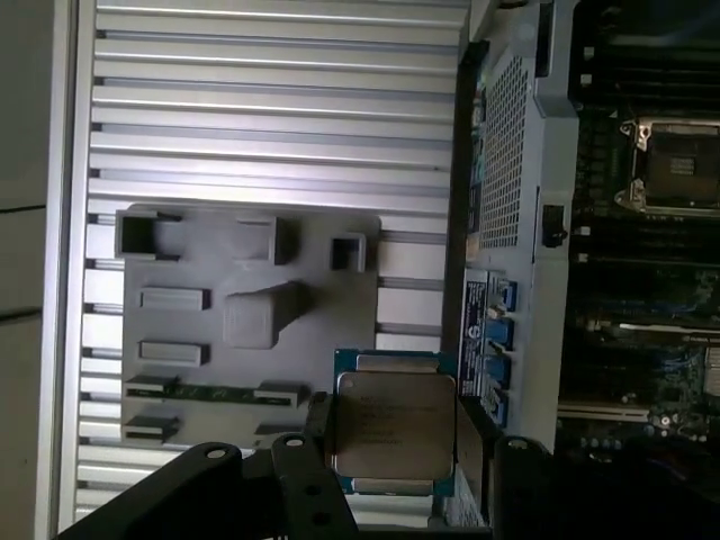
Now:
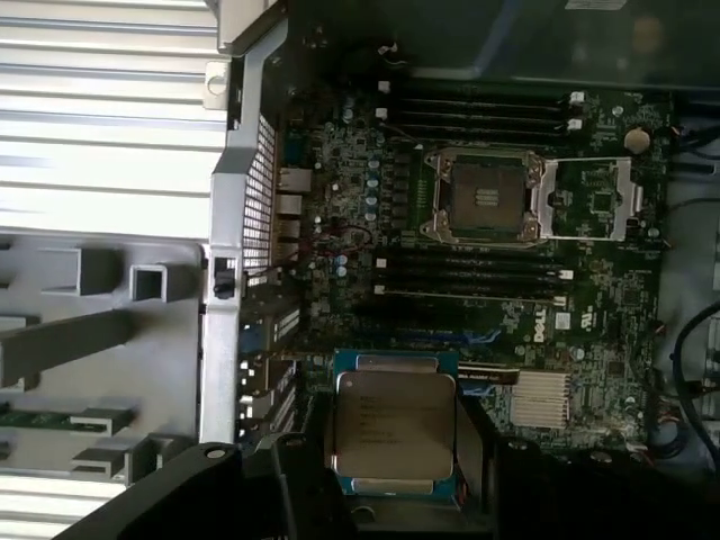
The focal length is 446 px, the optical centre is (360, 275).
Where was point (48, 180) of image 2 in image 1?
[220, 150]
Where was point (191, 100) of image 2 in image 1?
[371, 69]
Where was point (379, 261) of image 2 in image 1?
[583, 229]
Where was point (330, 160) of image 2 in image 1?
hidden
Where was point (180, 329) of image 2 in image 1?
[357, 302]
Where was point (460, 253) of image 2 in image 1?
[654, 222]
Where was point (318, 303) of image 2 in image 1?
hidden
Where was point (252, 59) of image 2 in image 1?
[560, 6]
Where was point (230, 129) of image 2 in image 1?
[537, 78]
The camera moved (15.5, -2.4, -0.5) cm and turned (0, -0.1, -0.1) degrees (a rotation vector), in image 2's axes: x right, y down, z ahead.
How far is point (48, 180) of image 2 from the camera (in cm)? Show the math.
Same point in image 1: (220, 150)
Lens distortion: small
Corrected for the turn = (220, 150) rotated by (0, 0.1, 0.1) degrees = (221, 150)
Disparity in x = 221 - 48 = 173 px
Pixels from centre = 221 - 360 = -139 px
Depth = (focal length * move right - pixels from centre * move ahead) / disparity = (446 * 15.5 - (-139) * (-0.5)) / 173 = (6913 - 69.5) / 173 = 6843.5 / 173 = 39.6 cm
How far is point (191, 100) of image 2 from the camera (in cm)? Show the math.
Same point in image 1: (371, 69)
Lens distortion: small
Corrected for the turn = (371, 69) rotated by (0, 0.1, 0.1) degrees = (372, 69)
Disparity in x = 372 - 191 = 181 px
Pixels from centre = 372 - 360 = 12 px
Depth = (focal length * move right - pixels from centre * move ahead) / disparity = (446 * 15.5 - 12 * (-0.5)) / 181 = (6913 - (-6)) / 181 = 6919 / 181 = 38.2 cm
